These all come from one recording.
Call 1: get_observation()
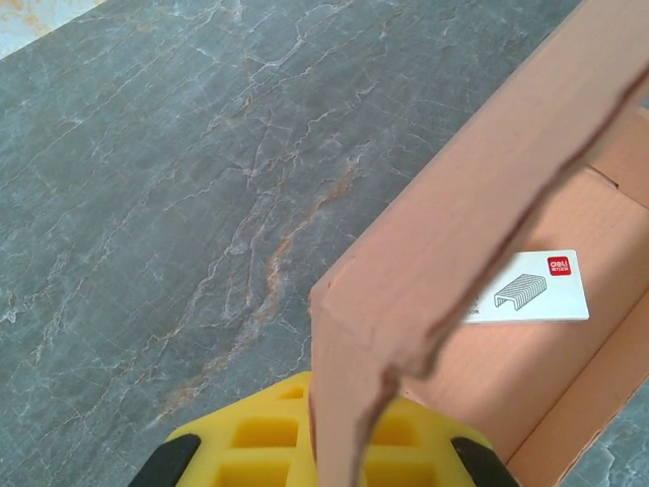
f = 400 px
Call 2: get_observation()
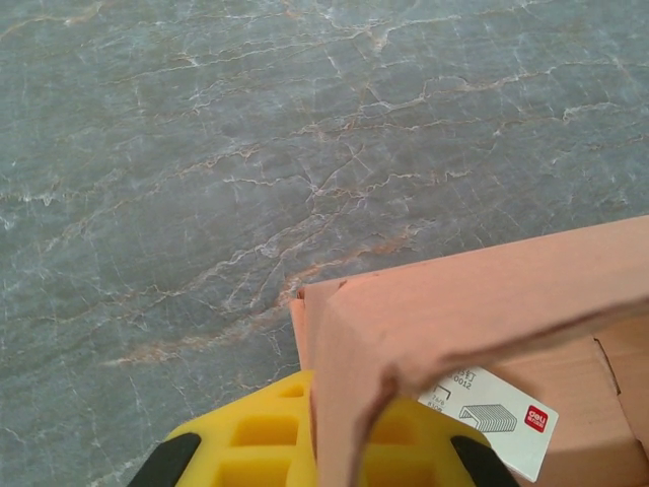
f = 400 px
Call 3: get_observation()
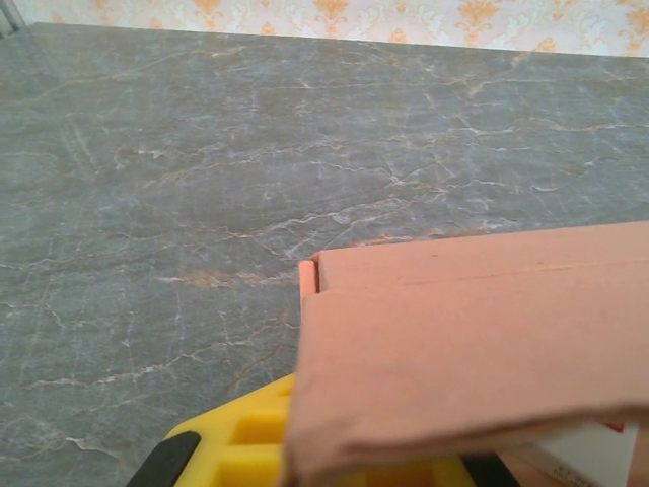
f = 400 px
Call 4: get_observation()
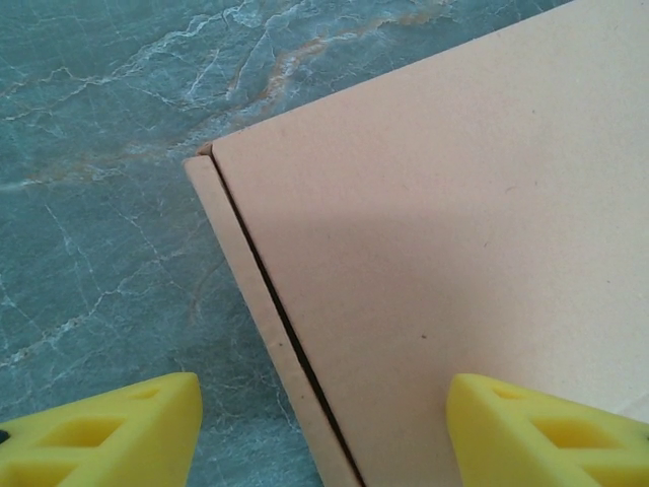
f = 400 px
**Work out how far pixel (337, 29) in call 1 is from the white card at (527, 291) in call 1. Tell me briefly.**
About 203 mm apart.

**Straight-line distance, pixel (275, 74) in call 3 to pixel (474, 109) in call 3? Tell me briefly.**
173 mm or so.

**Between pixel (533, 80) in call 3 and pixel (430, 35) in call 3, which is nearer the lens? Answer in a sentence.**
It's pixel (533, 80) in call 3.

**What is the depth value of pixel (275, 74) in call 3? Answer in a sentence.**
It's roughly 355 mm from the lens.

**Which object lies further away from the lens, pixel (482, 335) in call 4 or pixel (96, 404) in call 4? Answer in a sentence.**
Pixel (482, 335) in call 4 is deeper.

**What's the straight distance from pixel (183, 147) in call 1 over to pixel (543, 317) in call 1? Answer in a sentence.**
They're about 222 mm apart.

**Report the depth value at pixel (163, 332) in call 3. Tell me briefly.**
183 mm, roughly.

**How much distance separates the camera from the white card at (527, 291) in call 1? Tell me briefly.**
Depth: 172 mm.

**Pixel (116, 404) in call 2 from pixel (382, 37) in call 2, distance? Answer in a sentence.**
My estimate is 294 mm.

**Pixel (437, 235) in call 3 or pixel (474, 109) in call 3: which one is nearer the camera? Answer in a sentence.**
It looks like pixel (437, 235) in call 3 is nearer.

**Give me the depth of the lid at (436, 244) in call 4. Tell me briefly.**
Roughly 97 mm from the viewpoint.

